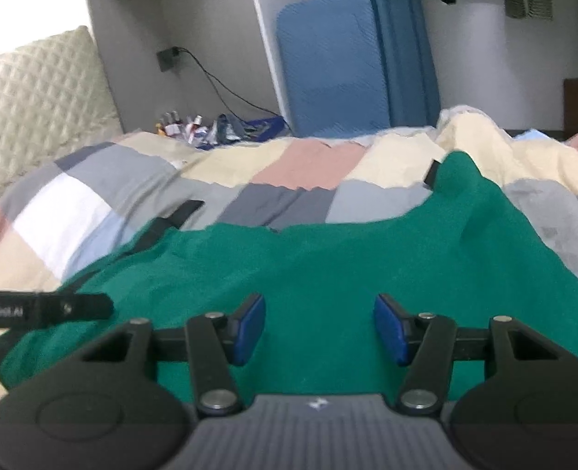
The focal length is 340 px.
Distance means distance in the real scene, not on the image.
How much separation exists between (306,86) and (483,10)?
53.34 inches

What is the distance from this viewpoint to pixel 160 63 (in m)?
1.229

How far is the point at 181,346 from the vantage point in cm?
9.1

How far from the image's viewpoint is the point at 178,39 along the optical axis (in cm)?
122.5

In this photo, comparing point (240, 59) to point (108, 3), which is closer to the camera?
point (108, 3)

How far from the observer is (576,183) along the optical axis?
30.6 centimetres

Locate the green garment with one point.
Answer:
[361,256]

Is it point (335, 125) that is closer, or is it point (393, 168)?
point (393, 168)

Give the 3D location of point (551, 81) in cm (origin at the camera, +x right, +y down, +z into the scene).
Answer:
(168.0, -99.2, 155.4)

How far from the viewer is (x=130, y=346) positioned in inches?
3.08

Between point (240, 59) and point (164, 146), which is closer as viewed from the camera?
point (164, 146)

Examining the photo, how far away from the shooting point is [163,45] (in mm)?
1218

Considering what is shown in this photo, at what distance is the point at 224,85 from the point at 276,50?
268 mm

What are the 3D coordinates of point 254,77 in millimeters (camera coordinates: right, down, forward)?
(-146, -625, 1257)

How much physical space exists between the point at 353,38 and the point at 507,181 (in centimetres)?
99.0

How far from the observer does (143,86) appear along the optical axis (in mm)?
1177

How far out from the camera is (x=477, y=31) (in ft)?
5.194

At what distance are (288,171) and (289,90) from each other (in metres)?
0.823
